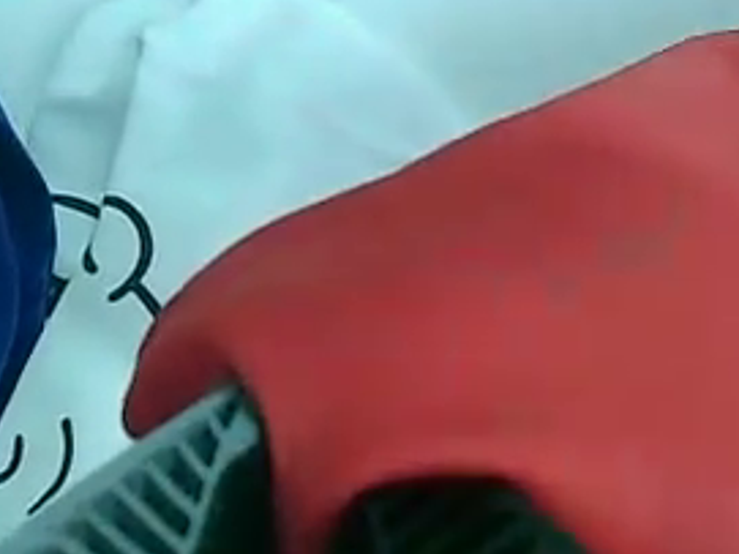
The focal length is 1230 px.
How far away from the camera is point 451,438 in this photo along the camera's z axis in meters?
0.116

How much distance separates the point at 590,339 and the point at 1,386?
179 millimetres

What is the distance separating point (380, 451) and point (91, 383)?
15.7 centimetres

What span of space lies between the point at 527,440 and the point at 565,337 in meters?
0.013

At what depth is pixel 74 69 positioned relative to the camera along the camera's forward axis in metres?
0.318

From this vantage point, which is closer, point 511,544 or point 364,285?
point 511,544

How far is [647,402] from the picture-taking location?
0.125 metres

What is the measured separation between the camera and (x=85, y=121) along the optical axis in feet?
1.007

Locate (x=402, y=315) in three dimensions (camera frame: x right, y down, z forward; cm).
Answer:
(0.3, 0.4, 12.3)

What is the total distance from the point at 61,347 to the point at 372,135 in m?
0.089

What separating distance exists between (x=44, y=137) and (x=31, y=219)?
33 mm

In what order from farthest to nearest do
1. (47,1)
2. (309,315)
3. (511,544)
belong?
(47,1) → (309,315) → (511,544)

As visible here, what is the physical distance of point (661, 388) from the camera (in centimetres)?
12.7

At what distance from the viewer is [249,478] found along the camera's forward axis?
0.380 feet

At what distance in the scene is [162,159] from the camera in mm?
279

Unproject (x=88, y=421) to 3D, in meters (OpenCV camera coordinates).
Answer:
(-0.058, 0.030, 0.257)

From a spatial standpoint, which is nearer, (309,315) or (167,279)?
(309,315)

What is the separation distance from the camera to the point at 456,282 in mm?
127

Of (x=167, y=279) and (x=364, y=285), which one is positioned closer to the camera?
(x=364, y=285)

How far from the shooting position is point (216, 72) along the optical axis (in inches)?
11.64

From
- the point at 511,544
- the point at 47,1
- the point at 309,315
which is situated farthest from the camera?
the point at 47,1

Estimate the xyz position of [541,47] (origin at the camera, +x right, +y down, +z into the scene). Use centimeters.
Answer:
(4.4, -5.8, 31.0)

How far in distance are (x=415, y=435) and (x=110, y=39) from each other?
0.230m
